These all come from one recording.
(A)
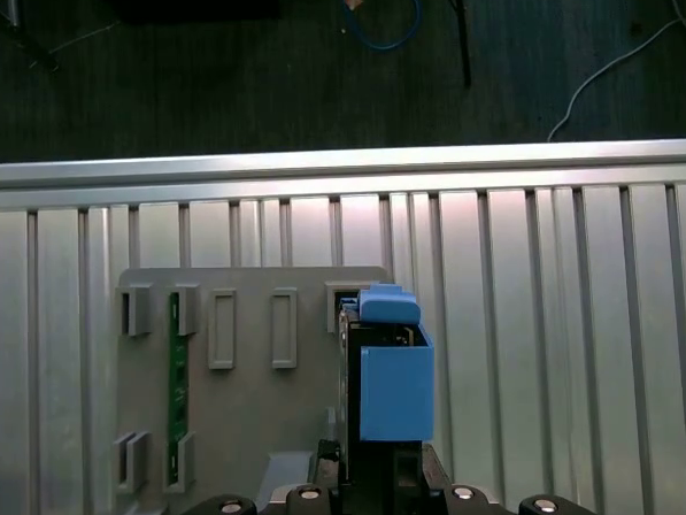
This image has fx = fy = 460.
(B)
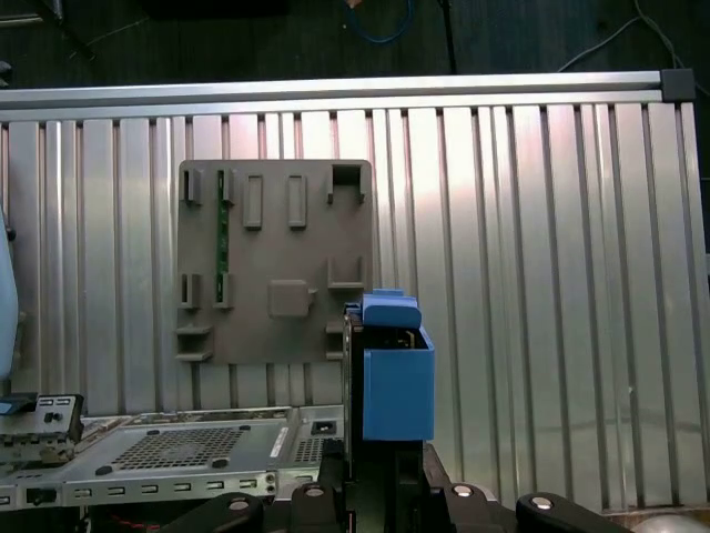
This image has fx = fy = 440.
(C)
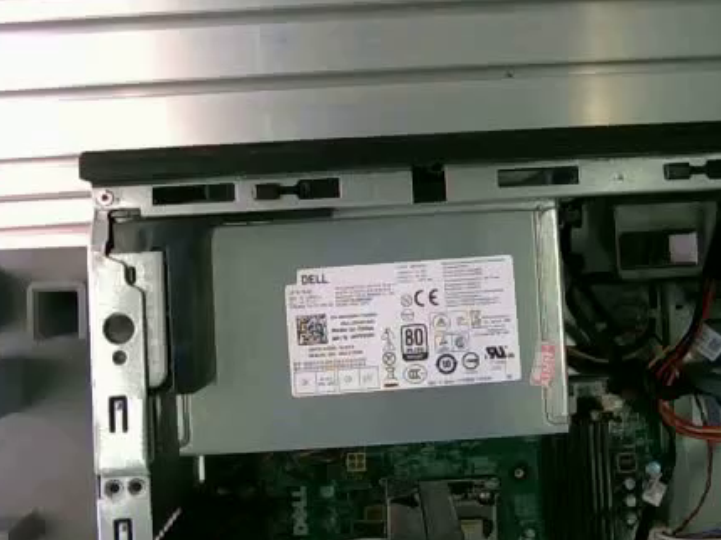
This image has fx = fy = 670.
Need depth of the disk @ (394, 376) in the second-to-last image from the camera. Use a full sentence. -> Measured from the camera, the disk @ (394, 376) in the second-to-last image is 12.0 cm away.
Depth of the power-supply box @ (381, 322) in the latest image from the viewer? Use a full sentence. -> The depth at the power-supply box @ (381, 322) in the latest image is 22.3 cm.
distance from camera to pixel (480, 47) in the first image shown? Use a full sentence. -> In camera coordinates, pixel (480, 47) in the first image shown has a depth of 122.4 cm.
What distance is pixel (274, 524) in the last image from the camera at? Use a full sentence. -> The depth at pixel (274, 524) in the last image is 36.3 cm.
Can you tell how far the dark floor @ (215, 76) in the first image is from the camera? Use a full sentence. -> The range from the camera to the dark floor @ (215, 76) in the first image is 119.6 cm.
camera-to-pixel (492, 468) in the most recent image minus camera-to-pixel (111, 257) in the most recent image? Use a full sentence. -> With pixel (111, 257) in the most recent image set to zero depth, pixel (492, 468) in the most recent image sits at 15.3 cm.
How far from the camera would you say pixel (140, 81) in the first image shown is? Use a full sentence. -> The range from the camera to pixel (140, 81) in the first image shown is 119.1 cm.
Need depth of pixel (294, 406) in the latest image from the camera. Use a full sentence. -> Along the camera's viewing axis, pixel (294, 406) in the latest image is 22.4 cm out.
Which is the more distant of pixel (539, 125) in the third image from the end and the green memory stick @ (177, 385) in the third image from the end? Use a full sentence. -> Between pixel (539, 125) in the third image from the end and the green memory stick @ (177, 385) in the third image from the end, the object deeper in the scene is pixel (539, 125) in the third image from the end.
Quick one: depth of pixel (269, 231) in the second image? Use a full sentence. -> Pixel (269, 231) in the second image lies at roughly 46.5 cm from the camera.
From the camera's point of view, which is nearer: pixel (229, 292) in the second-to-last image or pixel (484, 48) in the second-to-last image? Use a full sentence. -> When pixel (229, 292) in the second-to-last image and pixel (484, 48) in the second-to-last image are compared by distance to the camera, the closer is pixel (229, 292) in the second-to-last image.
